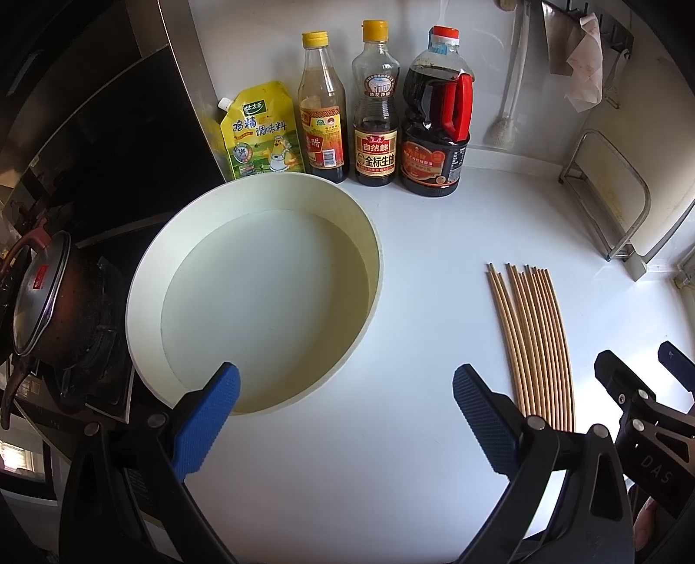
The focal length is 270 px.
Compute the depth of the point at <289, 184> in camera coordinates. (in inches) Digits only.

12.3

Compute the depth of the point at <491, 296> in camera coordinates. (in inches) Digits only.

11.5

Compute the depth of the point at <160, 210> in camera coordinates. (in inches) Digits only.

15.7

